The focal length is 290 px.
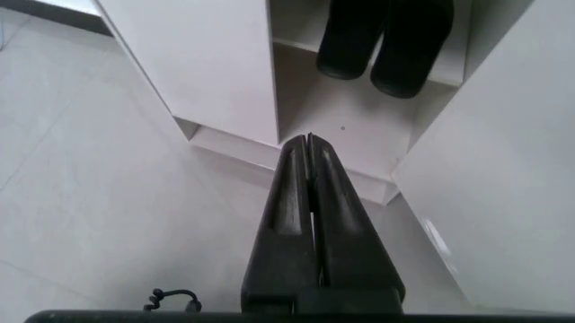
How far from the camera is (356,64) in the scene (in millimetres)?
441

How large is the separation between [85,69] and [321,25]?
0.860 metres

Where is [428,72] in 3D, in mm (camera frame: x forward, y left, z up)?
(436, -211, 131)

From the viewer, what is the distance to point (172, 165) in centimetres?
78.7

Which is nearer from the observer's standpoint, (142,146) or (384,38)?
(384,38)

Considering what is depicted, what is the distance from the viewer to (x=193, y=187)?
764 millimetres

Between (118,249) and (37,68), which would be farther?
(37,68)

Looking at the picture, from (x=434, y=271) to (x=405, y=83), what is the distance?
447 mm

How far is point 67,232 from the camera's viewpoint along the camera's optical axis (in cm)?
74.8

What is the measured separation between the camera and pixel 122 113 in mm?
891

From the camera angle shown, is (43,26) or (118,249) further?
(43,26)

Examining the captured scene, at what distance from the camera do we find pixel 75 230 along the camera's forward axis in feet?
2.458

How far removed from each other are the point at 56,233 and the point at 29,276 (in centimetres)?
11.0

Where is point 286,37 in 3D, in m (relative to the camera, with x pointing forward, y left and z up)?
(0.483, 0.000, 0.203)

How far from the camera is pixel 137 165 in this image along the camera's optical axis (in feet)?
2.646

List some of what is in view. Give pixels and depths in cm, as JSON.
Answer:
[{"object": "black slippers", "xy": [350, 40], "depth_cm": 45.4}]

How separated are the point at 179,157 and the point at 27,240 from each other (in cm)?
43.2

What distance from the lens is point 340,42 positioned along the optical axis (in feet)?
1.498
